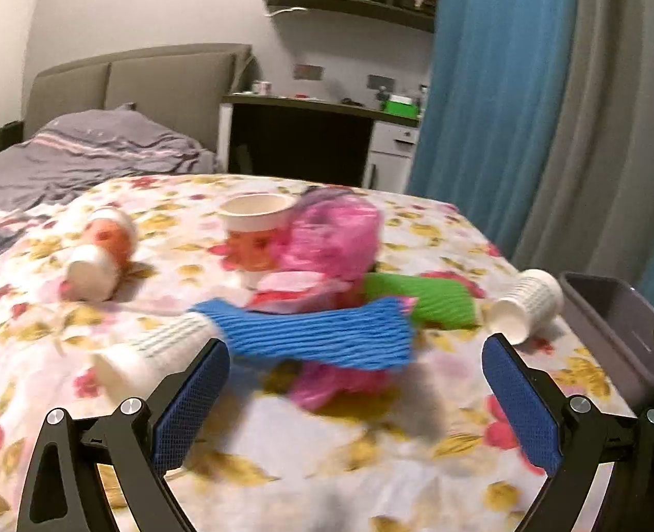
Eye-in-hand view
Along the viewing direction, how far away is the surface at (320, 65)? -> Roughly 161.7 cm from the viewpoint.
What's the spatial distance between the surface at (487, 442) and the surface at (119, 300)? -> roughly 33.9 cm
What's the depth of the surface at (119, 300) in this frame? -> Roughly 25.7 cm from the viewpoint.
